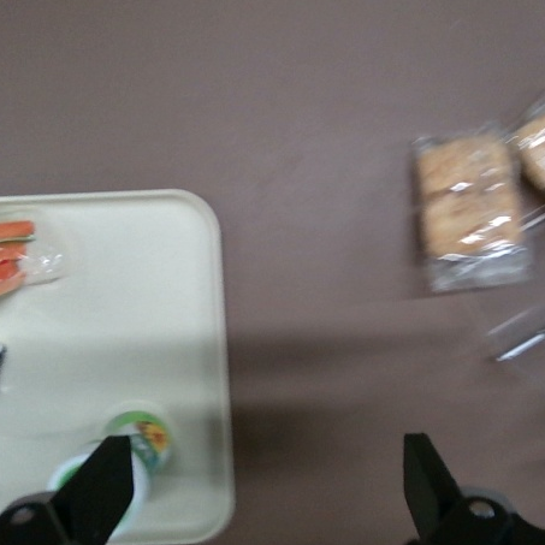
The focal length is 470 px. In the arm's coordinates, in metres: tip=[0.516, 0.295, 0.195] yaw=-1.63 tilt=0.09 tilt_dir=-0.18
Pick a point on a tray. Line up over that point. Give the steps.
Tray: pixel (81, 292)
Where the gripper would land: (287, 339)
Offset right in the image ≈ -0.155 m
Offset up in the image ≈ 0.040 m
Image right, in the arm's axes = (cos(yaw), sin(yaw)) = (cos(-1.63), sin(-1.63)) = (-0.059, -0.998)
Image up, in the arm's axes = (-sin(yaw), cos(yaw)) = (0.998, -0.059)
Move = offset right × image right + offset up × image up = -0.155 × (-0.059, -0.998) + 0.040 × (0.998, -0.059) = (0.049, 0.152) m
Target = tip + move = (0.516, 0.295) + (0.049, 0.152) = (0.565, 0.447) m
Length of the move = √(0.049² + 0.152²) = 0.160 m
Lined up already (within 0.02 m)? 0.160 ≥ 0.02, so no
